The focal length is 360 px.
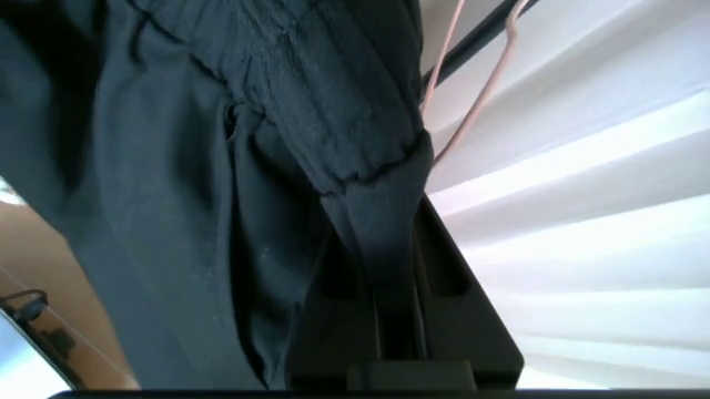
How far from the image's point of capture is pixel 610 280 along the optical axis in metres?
0.743

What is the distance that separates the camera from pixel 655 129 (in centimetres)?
50.8

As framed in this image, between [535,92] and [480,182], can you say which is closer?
[535,92]

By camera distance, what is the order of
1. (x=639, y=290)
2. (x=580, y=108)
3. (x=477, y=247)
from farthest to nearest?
(x=477, y=247), (x=639, y=290), (x=580, y=108)

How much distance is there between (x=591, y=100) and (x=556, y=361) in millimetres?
932

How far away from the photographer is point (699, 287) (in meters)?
0.623

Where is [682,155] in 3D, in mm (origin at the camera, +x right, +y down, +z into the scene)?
(481, -66, 506)

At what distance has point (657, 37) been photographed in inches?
17.45

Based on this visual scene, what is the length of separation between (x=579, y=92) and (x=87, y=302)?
1207mm

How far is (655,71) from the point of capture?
1.522 ft

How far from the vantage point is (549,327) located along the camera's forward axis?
1.014 metres

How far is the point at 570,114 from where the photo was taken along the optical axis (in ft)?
1.888

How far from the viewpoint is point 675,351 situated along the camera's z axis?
0.766 metres

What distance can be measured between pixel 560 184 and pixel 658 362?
545mm

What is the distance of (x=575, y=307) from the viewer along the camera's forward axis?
0.875 meters

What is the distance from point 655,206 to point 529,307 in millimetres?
518

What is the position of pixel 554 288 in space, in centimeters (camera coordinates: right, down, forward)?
(50.5, 21.6, 87.5)

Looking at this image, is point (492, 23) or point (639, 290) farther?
point (639, 290)

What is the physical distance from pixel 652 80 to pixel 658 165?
5.58 inches

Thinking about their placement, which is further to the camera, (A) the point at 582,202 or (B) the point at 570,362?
(B) the point at 570,362

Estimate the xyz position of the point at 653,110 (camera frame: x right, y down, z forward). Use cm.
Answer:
(42.7, -12.8, 49.2)

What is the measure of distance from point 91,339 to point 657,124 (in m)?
1.278

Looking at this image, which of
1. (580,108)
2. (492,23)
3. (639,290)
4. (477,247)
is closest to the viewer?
(492,23)
